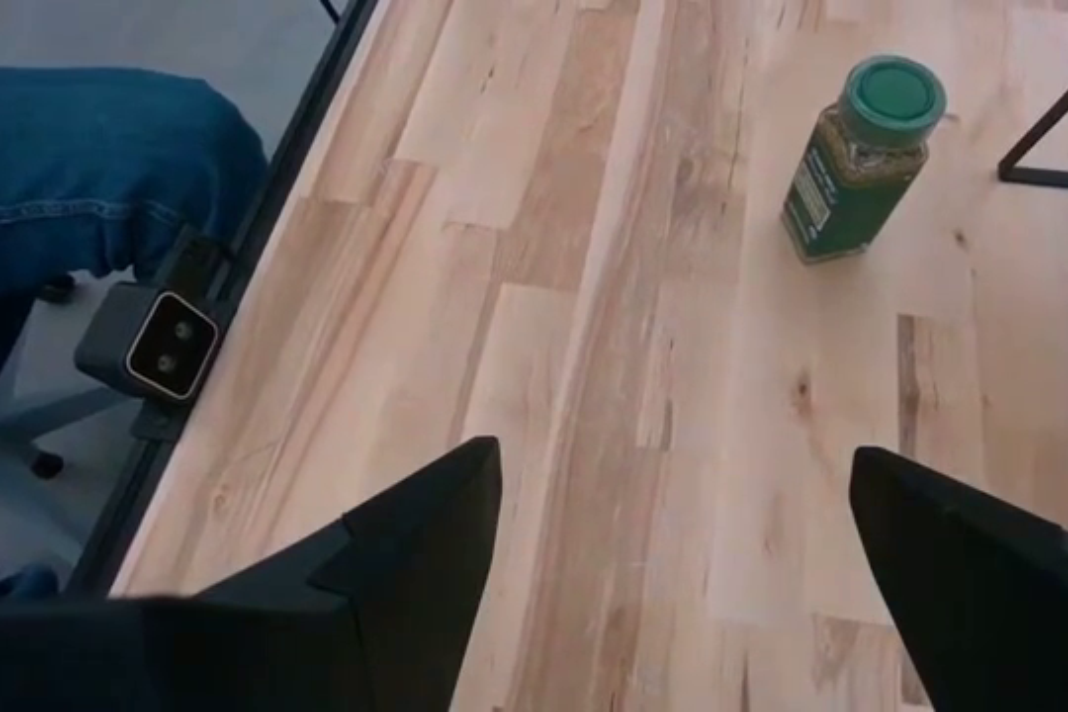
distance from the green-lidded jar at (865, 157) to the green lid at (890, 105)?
~2.5 centimetres
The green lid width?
~4.2 centimetres
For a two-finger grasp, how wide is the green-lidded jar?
~5.3 centimetres
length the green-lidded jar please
~11.0 centimetres
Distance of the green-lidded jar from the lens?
~29.6 centimetres
